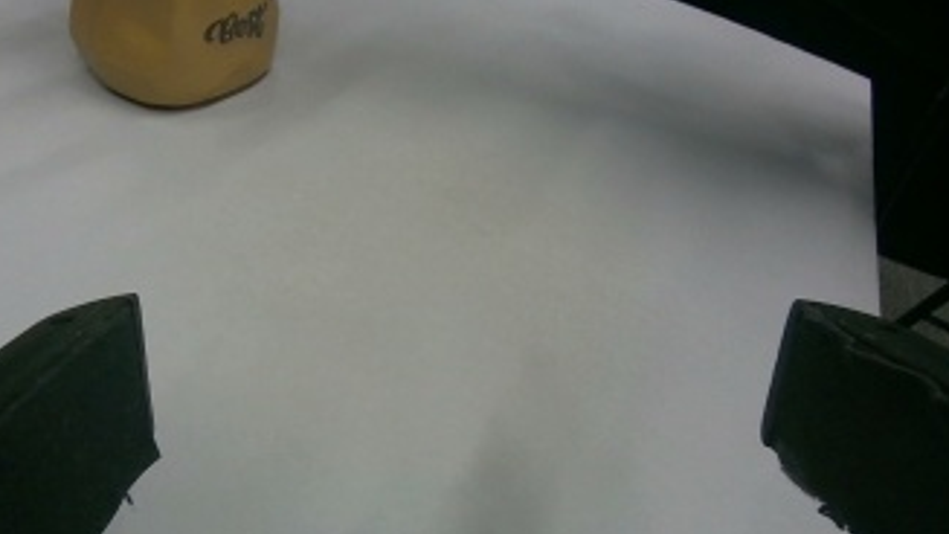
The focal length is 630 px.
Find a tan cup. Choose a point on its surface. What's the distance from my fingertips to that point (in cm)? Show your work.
Where the fingertips would meet: pixel (450, 338), depth ≈ 11.4 cm
Tan cup: pixel (172, 13), depth ≈ 23.0 cm
Forward = object depth − fingertip depth = 23.0 − 11.4 = 11.6 cm
Right of the fingertips ≈ -9.2 cm
Down from the fingertips ≈ -11.2 cm
Distance = √(forward² + right² + down²) = √(11.6² + (-9.2)² + (-11.2)²) = 18.6 cm
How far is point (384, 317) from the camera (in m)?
0.203
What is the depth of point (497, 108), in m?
0.314
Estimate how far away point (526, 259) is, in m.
0.237
